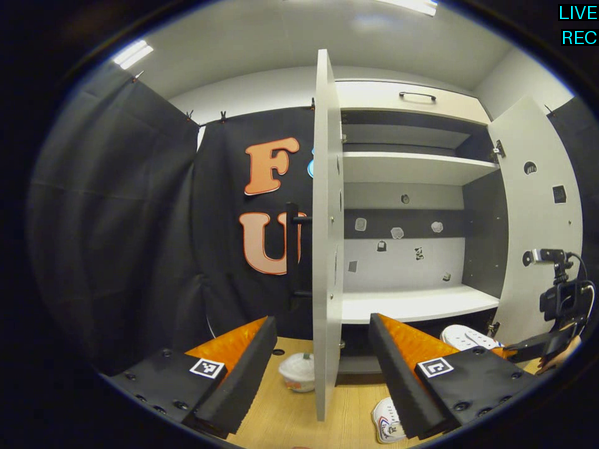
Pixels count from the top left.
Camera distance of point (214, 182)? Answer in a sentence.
It's 0.989 metres away.
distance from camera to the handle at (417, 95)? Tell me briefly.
Depth: 0.428 metres.
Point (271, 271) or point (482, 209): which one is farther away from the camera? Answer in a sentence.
Point (271, 271) sits farther back.
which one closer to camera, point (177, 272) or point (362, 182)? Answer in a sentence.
Pretty sure it's point (362, 182).
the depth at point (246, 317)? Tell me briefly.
About 0.953 metres from the camera.
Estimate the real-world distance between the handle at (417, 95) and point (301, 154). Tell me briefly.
Roughly 0.603 metres.
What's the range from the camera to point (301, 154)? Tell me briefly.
About 0.901 metres from the camera.
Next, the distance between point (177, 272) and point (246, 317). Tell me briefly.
Around 0.456 metres, point to point.
